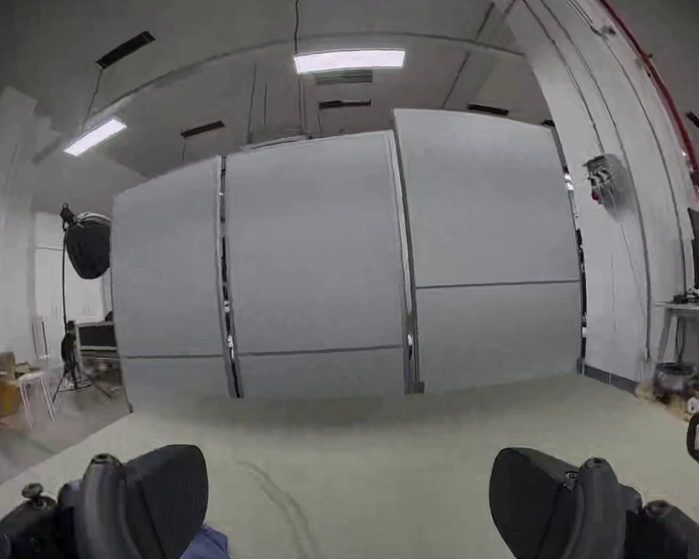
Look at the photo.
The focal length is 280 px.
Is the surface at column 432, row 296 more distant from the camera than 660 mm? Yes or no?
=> yes
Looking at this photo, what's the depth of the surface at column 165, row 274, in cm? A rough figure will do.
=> approximately 153 cm
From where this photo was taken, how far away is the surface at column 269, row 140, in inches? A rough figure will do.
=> approximately 163 in
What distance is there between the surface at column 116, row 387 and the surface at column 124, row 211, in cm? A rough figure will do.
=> approximately 245 cm
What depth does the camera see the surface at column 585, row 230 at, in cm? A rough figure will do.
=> approximately 196 cm
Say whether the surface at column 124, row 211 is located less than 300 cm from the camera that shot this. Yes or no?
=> yes
